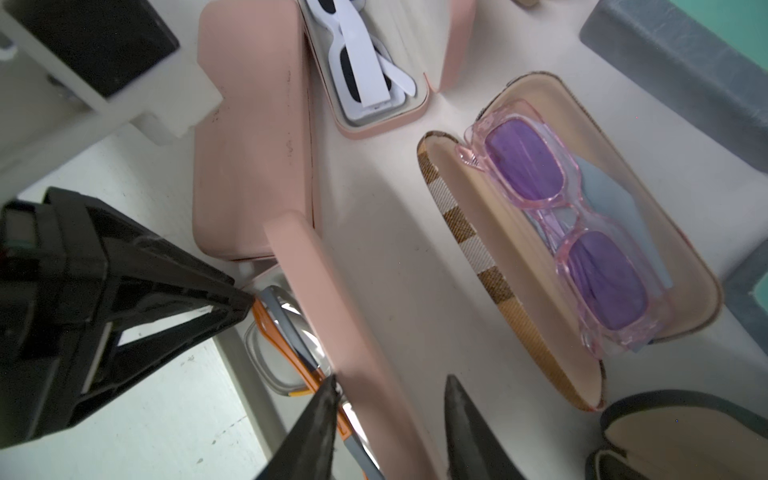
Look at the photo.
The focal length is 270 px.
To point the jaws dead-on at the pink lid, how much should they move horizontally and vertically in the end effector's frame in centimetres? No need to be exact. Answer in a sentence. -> The in-plane displacement between the gripper axis and the pink lid amounts to 1 cm left and 2 cm up.
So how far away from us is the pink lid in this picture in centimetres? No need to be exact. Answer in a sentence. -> Measured from the camera, the pink lid is 9 cm away.
